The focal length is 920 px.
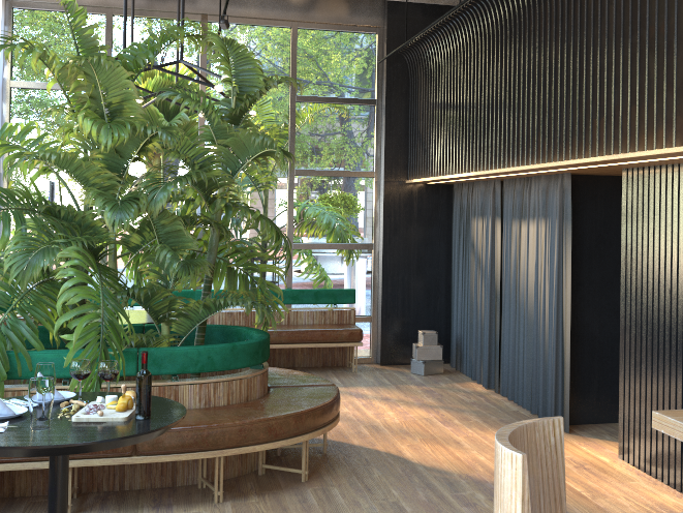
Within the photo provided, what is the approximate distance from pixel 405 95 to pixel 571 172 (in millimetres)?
3589

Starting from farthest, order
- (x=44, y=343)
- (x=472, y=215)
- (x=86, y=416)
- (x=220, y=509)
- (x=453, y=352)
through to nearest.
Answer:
(x=453, y=352), (x=472, y=215), (x=44, y=343), (x=220, y=509), (x=86, y=416)

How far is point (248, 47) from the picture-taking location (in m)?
10.0

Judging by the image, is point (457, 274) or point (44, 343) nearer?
point (44, 343)

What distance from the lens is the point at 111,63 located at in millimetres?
5983

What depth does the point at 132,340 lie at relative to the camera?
586cm

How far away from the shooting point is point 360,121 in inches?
406

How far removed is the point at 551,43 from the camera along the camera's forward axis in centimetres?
628

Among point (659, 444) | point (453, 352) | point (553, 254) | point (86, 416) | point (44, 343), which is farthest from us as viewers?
point (453, 352)

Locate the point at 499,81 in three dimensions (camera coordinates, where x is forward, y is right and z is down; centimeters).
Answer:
(728, 127, -142)

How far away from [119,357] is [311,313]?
15.0ft

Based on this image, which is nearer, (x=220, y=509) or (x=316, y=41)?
(x=220, y=509)

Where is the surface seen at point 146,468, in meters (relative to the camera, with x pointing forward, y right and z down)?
(5.77, -1.16, 1.27)

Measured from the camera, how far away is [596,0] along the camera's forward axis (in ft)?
18.3

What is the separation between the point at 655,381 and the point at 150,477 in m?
3.22

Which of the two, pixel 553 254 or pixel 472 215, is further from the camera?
pixel 472 215

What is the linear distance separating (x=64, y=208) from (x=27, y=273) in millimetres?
777

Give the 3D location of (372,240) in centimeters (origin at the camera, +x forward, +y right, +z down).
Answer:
(1039, 35, -18)

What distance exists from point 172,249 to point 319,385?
140cm

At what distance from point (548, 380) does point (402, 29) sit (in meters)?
4.57

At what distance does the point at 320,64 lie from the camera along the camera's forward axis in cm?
1020

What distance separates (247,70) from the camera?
654cm

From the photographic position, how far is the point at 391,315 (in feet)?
33.6
